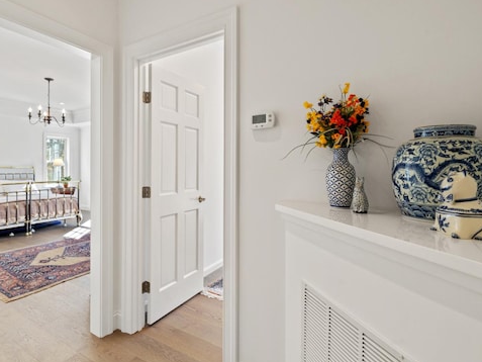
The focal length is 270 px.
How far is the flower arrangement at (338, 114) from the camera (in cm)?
115.6
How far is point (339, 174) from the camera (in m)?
1.150
